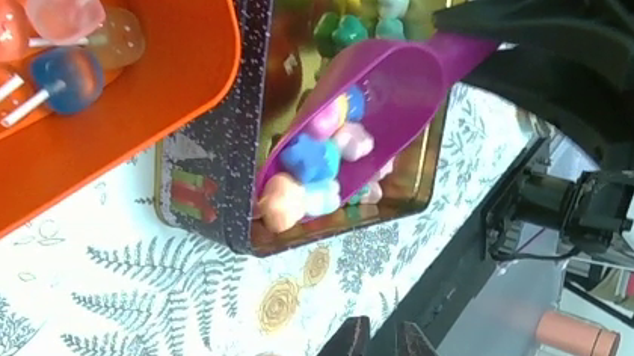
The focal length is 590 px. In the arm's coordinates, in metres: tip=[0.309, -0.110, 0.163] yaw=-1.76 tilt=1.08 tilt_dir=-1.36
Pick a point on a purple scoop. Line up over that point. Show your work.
Purple scoop: at (403, 76)
Spot straight below the gripper: (36, 207)
Gap right in the picture: about 0.167 m
Gap up in the picture: about 0.021 m
Picture right, in the arm's axes = (cos(yaw), sin(yaw)) = (cos(-1.76), sin(-1.76)) = (-0.188, -0.982)
Picture up, in the arm's axes = (-sin(yaw), cos(yaw)) = (0.982, -0.188)
Move = gap right * picture right + gap up * picture up = 0.167 * (-0.188, -0.982) + 0.021 * (0.982, -0.188) = (-0.011, -0.168) m
Target = tip + move = (0.309, -0.110) + (-0.011, -0.168) = (0.298, -0.278) m
Length of the move = sqrt((-0.011)^2 + (-0.168)^2) = 0.168 m
Lined up before the move (within 0.02 m)? 0.168 >= 0.02, so no
